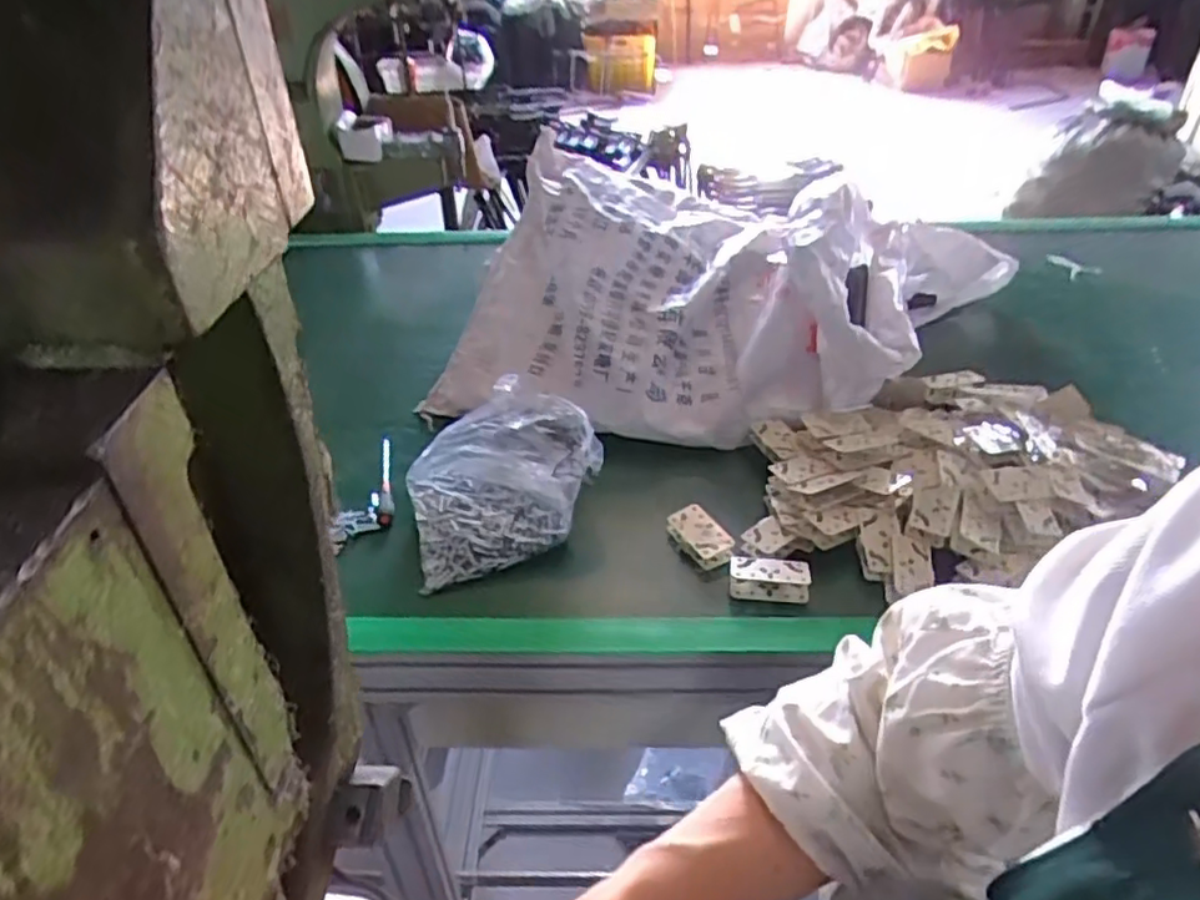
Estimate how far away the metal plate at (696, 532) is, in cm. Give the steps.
Opposite edges: (680, 509), (728, 557)
Actual span ~ 7.5 cm
Span in the image = sqrt((728 - 680)**2 + (557 - 509)**2) = 68 px
Focal length ~ 770 px
Depth = focal length * actual span / span in the image = 770 * 7.5 / 68 = 84.9 cm
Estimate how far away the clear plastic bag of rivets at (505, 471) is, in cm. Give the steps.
Opposite edges: (503, 375), (501, 570)
Actual span ~ 22.2 cm
Span in the image = sqrt((503 - 501)**2 + (570 - 375)**2) = 195 px
Depth = focal length * actual span / span in the image = 770 * 22.2 / 195 = 87.7 cm
